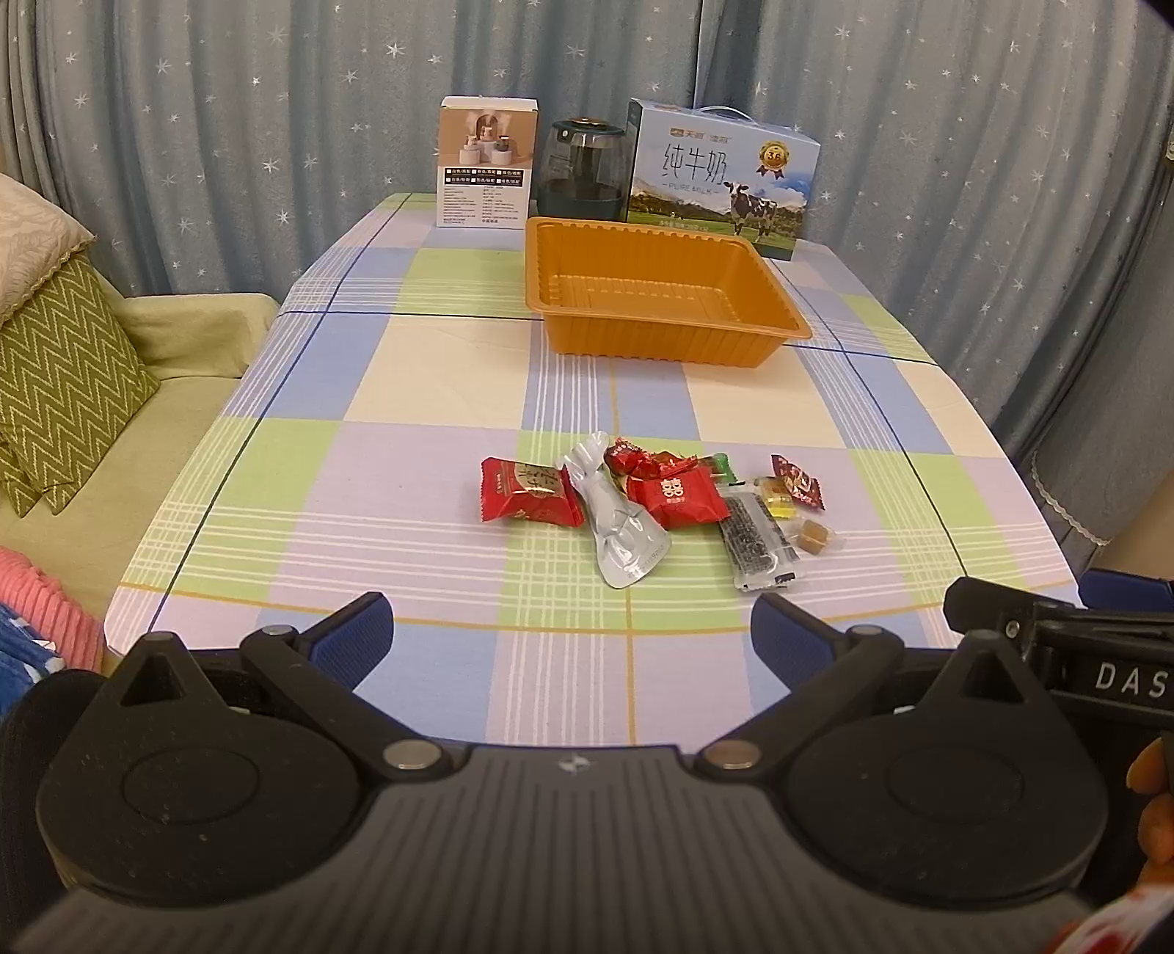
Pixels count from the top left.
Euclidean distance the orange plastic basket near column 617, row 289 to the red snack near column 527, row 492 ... 35.7 cm
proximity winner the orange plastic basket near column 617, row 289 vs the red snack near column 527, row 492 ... the red snack
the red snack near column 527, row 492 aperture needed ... 3.5 cm
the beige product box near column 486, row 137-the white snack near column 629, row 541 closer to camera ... the white snack
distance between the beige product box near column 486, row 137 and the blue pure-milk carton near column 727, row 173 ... 34.4 cm
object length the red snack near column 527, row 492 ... 6.3 cm
